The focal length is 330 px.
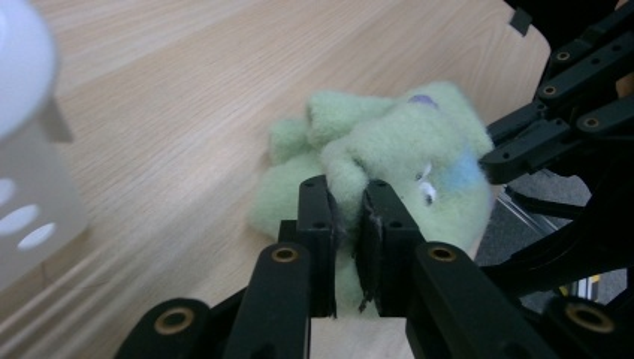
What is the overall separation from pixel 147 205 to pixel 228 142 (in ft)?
0.14

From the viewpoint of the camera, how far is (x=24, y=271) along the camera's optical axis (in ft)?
0.32

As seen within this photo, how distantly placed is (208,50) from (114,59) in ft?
0.14

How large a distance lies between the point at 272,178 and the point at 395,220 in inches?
2.91

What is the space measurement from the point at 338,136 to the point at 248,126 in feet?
0.18

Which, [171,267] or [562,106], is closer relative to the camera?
[171,267]

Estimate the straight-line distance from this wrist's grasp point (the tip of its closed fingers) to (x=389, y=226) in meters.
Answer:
0.04

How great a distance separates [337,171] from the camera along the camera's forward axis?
0.10m

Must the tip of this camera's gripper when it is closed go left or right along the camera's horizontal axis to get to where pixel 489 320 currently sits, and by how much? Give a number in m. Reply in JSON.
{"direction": "right", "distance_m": 0.017}

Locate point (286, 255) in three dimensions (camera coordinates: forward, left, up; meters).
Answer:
(0.067, 0.006, -0.016)

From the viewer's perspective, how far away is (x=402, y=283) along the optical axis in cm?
7.3

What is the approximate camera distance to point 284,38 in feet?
0.63

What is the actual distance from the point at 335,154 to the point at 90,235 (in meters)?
0.09

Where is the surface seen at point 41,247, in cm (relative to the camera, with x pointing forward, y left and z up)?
(9.5, 8.1, -2.0)

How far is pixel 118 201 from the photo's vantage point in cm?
12.0

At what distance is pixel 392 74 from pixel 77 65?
17.3 cm

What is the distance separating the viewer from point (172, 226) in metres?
0.12

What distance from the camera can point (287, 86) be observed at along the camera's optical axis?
0.18 m

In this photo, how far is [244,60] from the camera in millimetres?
173

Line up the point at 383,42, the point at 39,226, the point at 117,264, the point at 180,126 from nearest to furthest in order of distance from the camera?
the point at 39,226
the point at 117,264
the point at 180,126
the point at 383,42

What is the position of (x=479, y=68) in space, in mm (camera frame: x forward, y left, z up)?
(258, -130, 89)

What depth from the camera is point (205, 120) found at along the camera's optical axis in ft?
0.49

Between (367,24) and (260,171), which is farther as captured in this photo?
(367,24)

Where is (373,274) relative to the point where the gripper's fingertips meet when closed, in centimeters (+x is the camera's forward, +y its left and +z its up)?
(-3.5, -0.4, -1.5)

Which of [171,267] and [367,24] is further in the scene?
[367,24]

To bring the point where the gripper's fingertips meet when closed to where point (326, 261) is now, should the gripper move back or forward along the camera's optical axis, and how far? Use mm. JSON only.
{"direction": "back", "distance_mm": 41}

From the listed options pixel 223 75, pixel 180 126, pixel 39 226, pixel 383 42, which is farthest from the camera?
pixel 383 42
